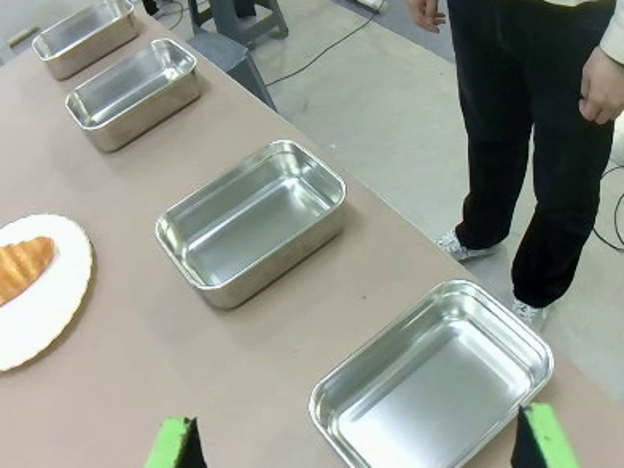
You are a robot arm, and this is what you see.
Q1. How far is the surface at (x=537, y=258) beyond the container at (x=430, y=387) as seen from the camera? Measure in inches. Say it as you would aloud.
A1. thirty-one inches

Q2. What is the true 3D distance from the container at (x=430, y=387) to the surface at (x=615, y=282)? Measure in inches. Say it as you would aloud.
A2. forty-nine inches

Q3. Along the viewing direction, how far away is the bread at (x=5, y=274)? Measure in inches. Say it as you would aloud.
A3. twenty-five inches

